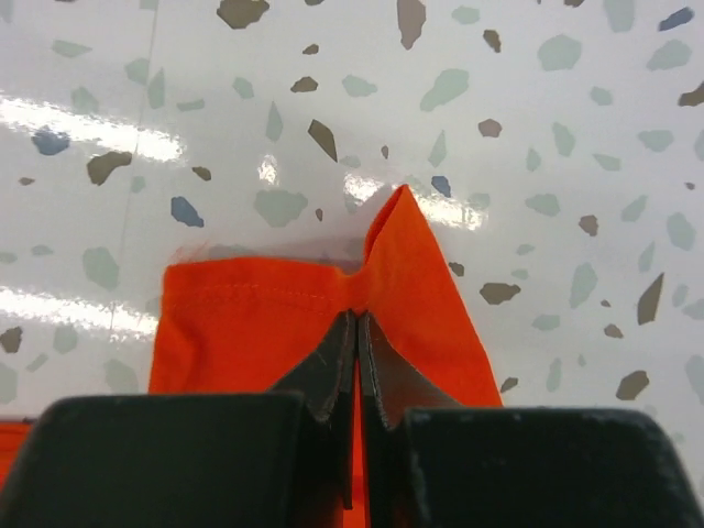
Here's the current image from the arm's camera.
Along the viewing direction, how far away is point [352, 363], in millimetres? roughly 100mm
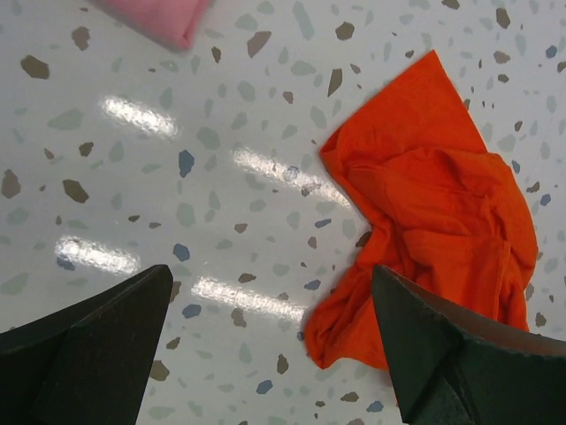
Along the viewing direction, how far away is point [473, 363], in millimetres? roughly 69mm
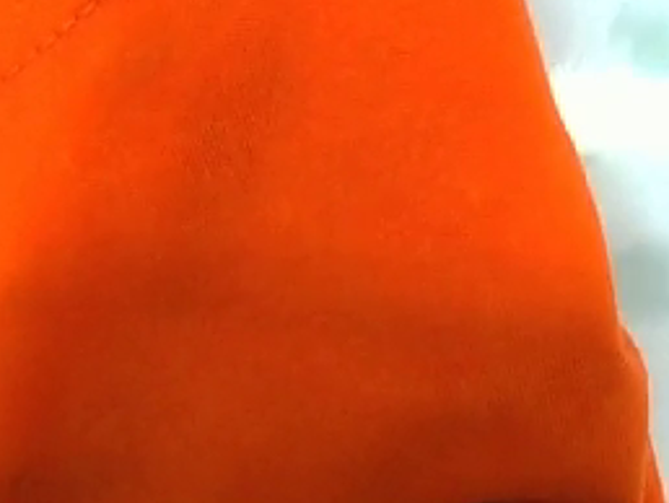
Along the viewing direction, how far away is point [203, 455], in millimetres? roughly 141mm
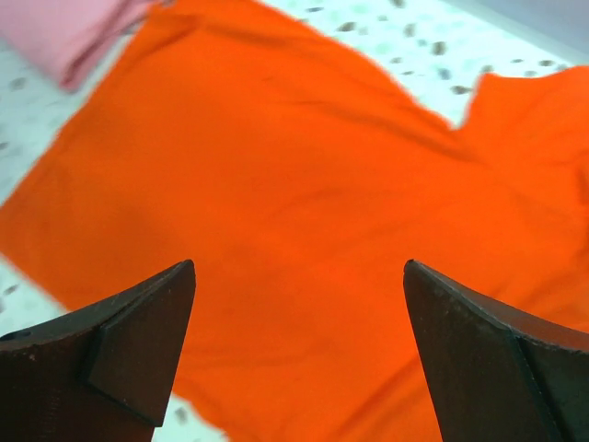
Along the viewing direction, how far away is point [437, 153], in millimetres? roughly 404mm
